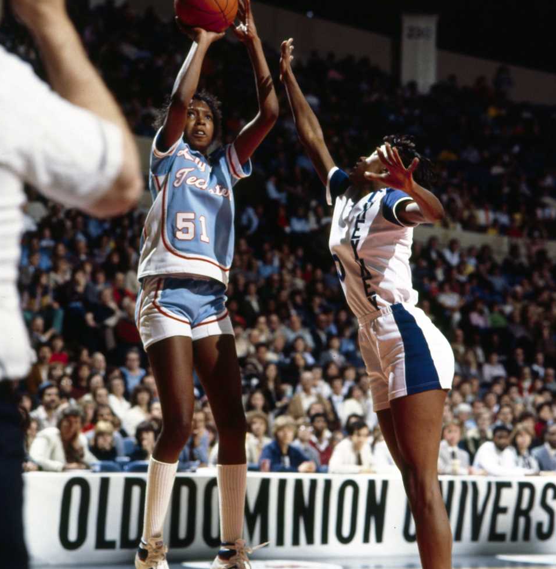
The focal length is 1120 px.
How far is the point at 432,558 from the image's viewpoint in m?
4.11

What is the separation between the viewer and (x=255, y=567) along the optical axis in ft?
27.7

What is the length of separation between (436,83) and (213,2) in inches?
550

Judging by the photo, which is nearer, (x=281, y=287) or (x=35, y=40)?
(x=35, y=40)

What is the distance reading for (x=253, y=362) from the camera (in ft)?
33.1

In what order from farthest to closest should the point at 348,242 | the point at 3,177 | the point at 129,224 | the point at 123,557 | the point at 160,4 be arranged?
1. the point at 160,4
2. the point at 129,224
3. the point at 123,557
4. the point at 348,242
5. the point at 3,177

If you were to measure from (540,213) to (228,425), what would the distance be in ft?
41.9

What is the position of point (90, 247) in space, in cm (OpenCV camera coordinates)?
(-152, -30, 911)

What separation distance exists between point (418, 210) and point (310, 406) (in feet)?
19.3

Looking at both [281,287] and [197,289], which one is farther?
[281,287]

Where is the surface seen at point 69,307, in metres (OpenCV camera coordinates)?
(-1.60, 0.17, 8.65)

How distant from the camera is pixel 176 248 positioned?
14.7 feet

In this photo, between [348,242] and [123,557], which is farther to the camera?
[123,557]

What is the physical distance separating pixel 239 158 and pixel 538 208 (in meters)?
12.6

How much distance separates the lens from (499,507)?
31.8 ft

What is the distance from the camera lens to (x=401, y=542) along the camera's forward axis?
9.45 meters

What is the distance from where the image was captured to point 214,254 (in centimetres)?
454

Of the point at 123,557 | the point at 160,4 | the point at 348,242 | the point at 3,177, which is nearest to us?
the point at 3,177

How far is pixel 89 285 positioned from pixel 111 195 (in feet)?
22.6

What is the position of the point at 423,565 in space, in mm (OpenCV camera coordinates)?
(541, 1047, 4206)

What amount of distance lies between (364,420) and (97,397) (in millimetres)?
2327

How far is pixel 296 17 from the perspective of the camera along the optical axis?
17.5 metres

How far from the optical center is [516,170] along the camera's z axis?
55.7 ft
